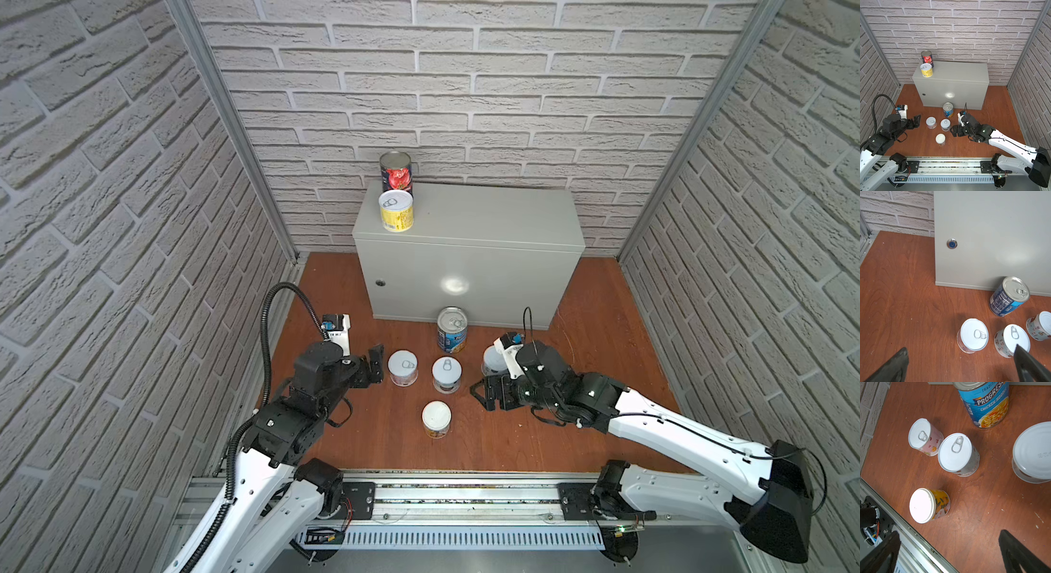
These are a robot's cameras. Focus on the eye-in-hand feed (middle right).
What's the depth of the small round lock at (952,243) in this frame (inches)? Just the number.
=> 10.5
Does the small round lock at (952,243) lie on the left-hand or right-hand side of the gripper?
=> left
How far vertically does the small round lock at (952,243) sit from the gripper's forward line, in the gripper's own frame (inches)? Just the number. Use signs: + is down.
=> -2.6
